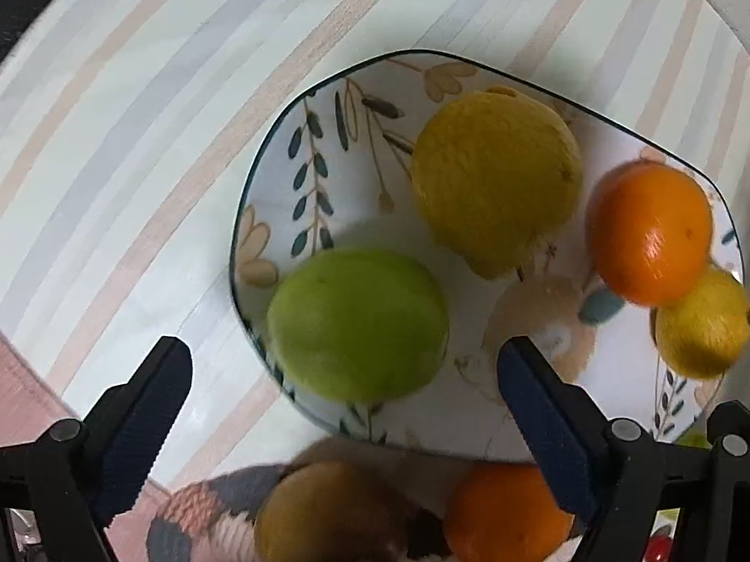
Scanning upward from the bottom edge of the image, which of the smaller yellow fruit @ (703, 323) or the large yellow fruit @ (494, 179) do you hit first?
the smaller yellow fruit
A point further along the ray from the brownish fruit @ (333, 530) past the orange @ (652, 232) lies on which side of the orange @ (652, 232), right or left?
right
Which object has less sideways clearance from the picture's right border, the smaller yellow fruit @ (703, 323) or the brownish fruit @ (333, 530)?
the smaller yellow fruit
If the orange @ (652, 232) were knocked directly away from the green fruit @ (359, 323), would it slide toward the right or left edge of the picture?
right
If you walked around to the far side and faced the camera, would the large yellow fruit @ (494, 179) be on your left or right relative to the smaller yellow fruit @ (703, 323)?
right
